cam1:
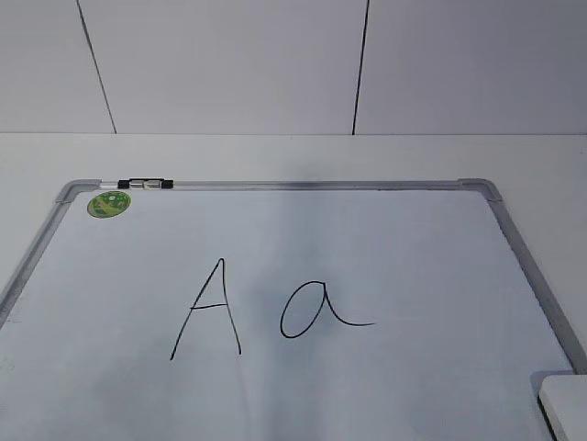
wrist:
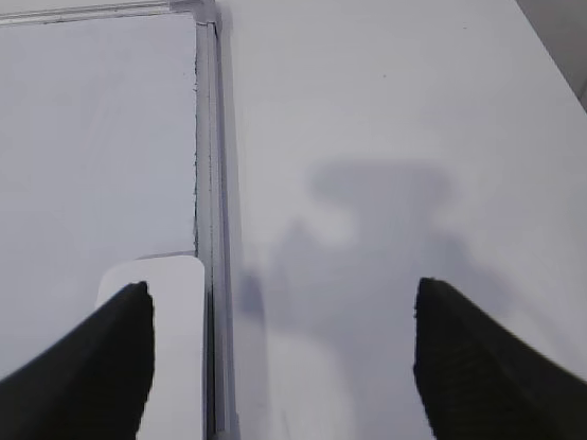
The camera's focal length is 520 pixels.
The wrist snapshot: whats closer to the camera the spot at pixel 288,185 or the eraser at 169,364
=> The eraser at 169,364.
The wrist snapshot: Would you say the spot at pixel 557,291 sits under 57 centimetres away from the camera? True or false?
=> True.
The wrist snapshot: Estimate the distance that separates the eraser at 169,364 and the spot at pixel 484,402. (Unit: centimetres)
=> 21.1 centimetres.
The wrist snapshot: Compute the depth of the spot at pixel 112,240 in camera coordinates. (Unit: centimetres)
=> 35.7 centimetres.
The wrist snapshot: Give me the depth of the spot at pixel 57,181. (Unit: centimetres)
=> 38.5 centimetres.
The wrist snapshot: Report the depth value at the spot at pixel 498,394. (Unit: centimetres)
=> 8.3 centimetres.
